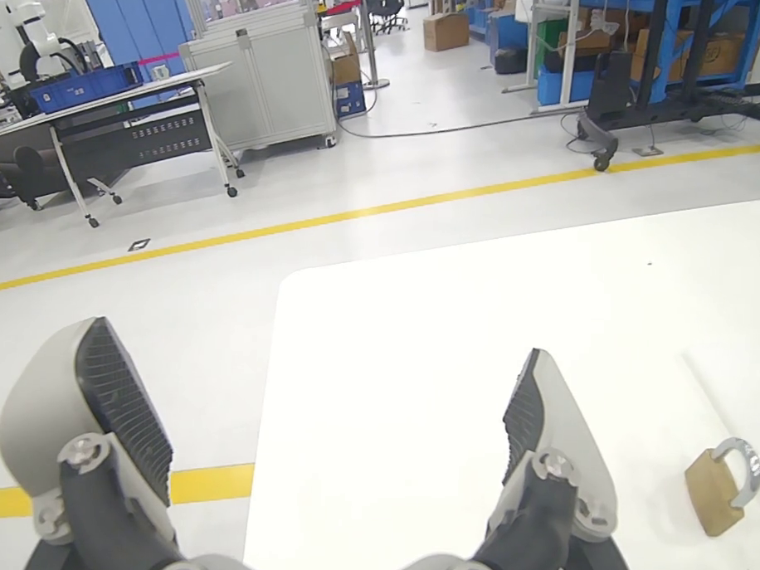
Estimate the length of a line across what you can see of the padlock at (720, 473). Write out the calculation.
Physical span ~ 4.2 cm
Opposite edges: (708, 449), (743, 516)
Span in the image = sqrt((743 - 708)**2 + (516 - 449)**2) = 76 px
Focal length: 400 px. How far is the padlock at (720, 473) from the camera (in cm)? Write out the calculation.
Distance from the camera = focal length * physical span / span in the image = 400 * 4.2 / 76 = 22.1 cm
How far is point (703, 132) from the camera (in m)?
1.84
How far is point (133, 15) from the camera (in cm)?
322.0
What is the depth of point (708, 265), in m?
0.39
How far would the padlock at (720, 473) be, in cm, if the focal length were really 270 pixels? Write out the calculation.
Distance from the camera = focal length * physical span / span in the image = 270 * 4.2 / 76 = 14.9 cm
